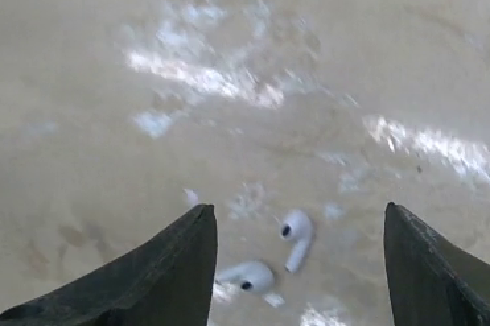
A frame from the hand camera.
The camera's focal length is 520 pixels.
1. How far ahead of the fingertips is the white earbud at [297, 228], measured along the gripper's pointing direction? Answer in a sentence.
The fingertips would draw even with the white earbud at [297, 228] after a forward move of 5.5 cm.
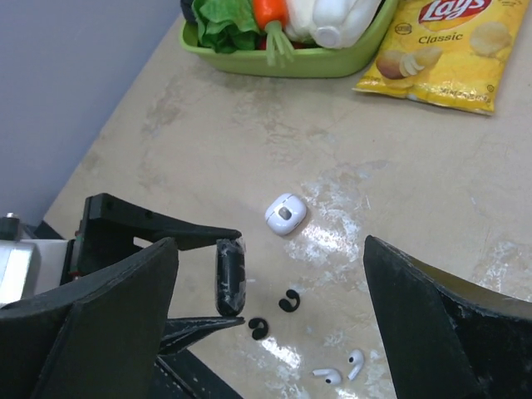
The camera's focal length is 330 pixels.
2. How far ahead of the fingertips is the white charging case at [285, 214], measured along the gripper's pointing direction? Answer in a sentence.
The fingertips would draw even with the white charging case at [285, 214] after a forward move of 17.7 cm.
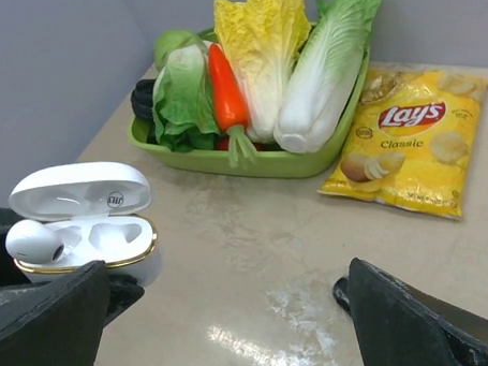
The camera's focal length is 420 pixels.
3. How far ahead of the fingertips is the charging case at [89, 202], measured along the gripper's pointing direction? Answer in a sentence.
The fingertips would draw even with the charging case at [89, 202] after a forward move of 2.4 cm.
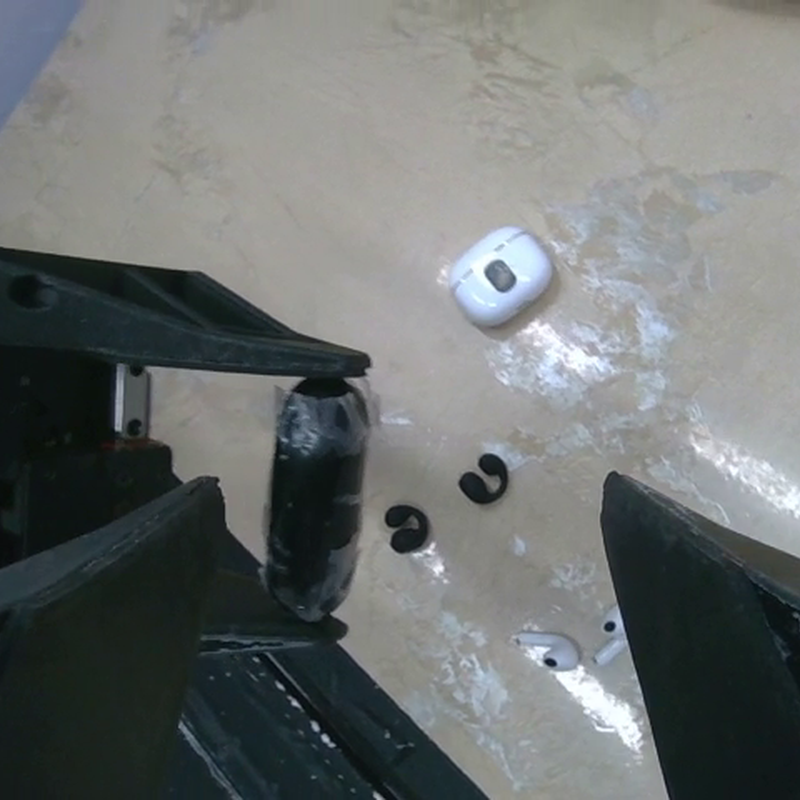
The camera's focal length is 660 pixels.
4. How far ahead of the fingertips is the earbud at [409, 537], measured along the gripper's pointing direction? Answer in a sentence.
The fingertips would draw even with the earbud at [409, 537] after a forward move of 9.3 cm.
